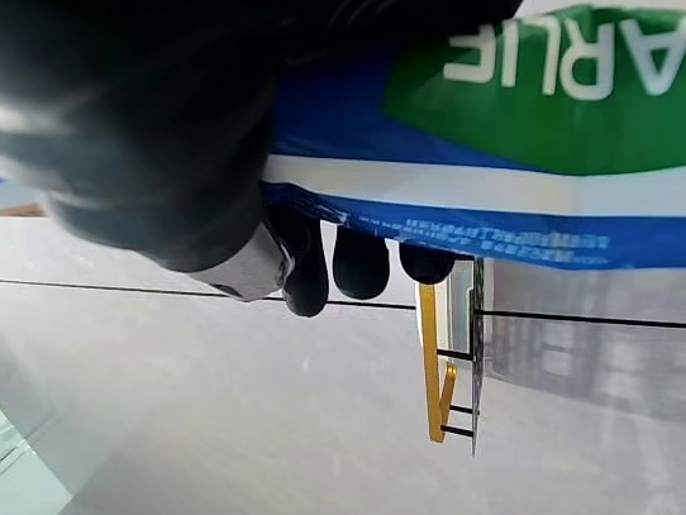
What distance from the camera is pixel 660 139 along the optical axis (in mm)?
70

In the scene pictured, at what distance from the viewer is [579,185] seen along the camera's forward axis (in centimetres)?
7.8

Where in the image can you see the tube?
[508, 177]

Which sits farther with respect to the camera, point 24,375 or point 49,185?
point 24,375

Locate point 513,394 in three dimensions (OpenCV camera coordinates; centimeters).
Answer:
(23.1, 18.7, 55.9)

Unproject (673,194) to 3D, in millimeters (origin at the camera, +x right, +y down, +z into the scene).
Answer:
(59, -11, 75)

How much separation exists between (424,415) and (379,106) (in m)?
0.65

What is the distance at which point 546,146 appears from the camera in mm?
76

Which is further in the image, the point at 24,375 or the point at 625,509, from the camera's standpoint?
the point at 24,375

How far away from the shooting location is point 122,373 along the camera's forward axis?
3.311 feet

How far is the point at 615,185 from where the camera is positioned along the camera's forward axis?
7.6 centimetres

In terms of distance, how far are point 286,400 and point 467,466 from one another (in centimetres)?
34.0

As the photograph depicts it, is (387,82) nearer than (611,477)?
Yes

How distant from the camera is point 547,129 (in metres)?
0.07

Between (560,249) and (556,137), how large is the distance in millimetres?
24

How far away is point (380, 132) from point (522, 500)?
29.48 inches

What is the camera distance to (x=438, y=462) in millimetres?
692

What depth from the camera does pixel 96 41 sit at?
4.7 cm
